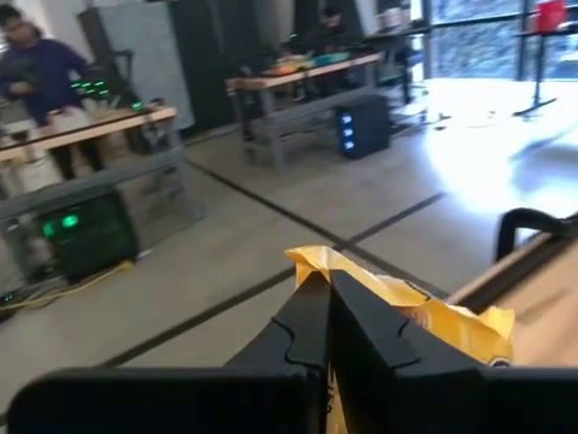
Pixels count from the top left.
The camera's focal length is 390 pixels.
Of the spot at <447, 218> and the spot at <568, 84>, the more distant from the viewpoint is the spot at <568, 84>.
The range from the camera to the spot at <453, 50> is 5.0 metres.
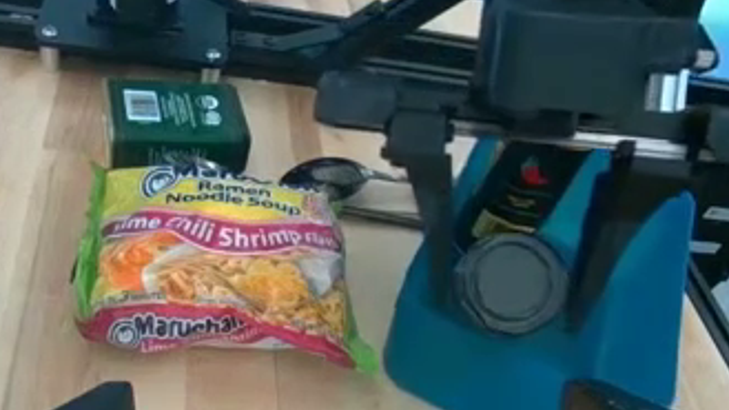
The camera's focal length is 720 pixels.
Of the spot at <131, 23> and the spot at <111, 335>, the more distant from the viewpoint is the spot at <131, 23>.
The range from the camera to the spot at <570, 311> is 0.3 metres.
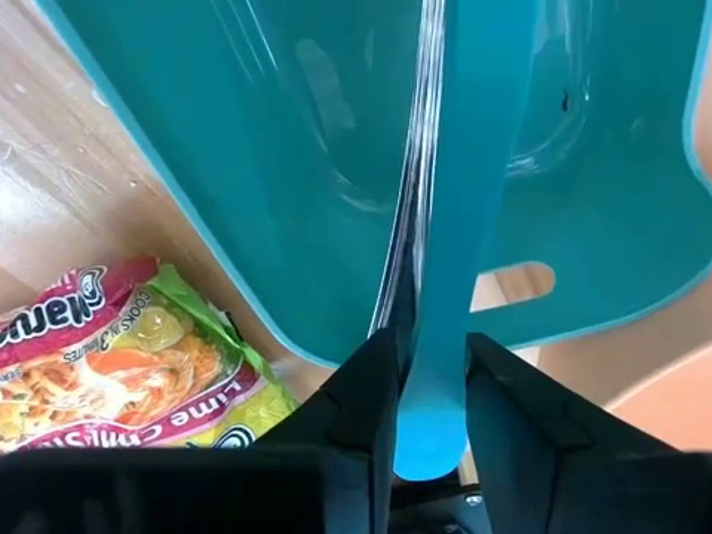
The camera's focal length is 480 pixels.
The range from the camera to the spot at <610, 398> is 0.1 metres.
